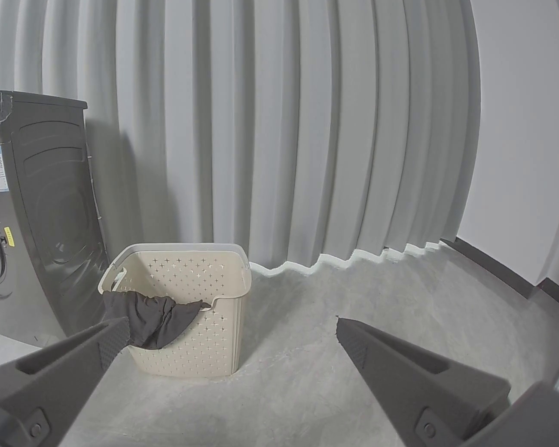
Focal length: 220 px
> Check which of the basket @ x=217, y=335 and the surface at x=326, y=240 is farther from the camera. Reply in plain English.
The surface at x=326, y=240 is further away.
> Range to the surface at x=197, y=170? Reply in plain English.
Roughly 889 mm.
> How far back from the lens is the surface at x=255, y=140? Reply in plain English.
It's about 944 mm away.
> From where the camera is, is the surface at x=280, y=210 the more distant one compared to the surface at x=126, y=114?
yes
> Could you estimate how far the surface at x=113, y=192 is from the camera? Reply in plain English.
833 mm.
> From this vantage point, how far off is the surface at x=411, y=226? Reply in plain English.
Roughly 1361 mm.
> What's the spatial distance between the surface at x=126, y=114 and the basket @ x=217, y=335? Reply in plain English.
Roughly 914 mm in a straight line.
